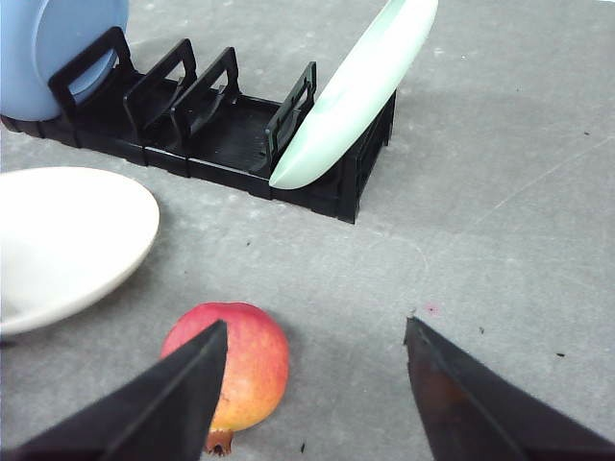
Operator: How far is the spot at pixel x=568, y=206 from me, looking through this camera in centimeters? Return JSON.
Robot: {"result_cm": 38.0}
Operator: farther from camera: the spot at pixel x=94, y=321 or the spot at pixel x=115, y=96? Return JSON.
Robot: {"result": "spot at pixel x=115, y=96"}
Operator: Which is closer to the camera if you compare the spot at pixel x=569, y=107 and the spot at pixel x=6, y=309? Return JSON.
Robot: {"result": "spot at pixel x=6, y=309"}
